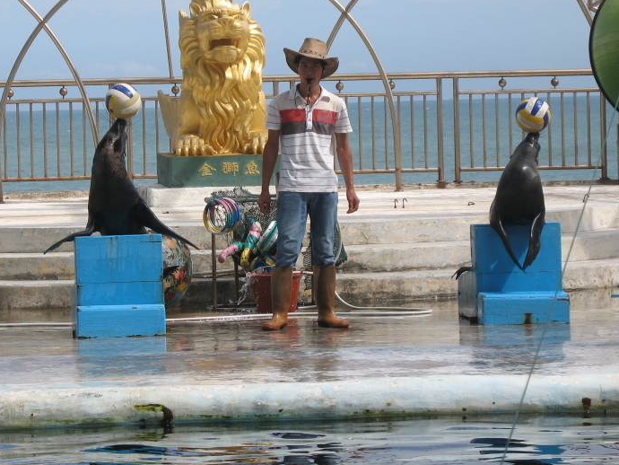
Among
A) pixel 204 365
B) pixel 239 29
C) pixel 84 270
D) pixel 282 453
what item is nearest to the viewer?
pixel 282 453

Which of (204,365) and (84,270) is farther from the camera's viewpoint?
(84,270)

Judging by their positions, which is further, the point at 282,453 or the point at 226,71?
the point at 226,71

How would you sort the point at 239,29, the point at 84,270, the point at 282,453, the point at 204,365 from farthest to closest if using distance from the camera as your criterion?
the point at 239,29
the point at 84,270
the point at 204,365
the point at 282,453

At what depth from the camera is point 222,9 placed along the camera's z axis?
23.6m

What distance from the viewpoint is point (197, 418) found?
10.5 meters

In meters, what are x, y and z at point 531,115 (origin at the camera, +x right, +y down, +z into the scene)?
(1.45, -0.76, 15.36)

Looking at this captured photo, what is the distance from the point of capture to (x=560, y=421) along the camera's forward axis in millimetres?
10539

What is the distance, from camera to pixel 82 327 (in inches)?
577

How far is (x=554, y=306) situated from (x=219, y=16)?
918cm

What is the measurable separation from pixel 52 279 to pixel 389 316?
3611 millimetres

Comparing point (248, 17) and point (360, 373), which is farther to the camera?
point (248, 17)

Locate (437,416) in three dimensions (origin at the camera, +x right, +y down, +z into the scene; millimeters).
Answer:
(579, 831, 10679)

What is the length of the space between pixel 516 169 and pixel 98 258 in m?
2.82

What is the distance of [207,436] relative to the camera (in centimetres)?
1024

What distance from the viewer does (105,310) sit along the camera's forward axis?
1470cm

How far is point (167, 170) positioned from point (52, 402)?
47.3 feet

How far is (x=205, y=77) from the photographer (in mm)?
24107

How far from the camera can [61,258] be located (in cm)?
1896

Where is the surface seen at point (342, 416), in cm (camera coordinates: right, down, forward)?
(15, 83, 1064)

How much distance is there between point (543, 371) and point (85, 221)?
10008mm

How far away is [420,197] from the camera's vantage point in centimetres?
2656

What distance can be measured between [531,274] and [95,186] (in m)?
2.90
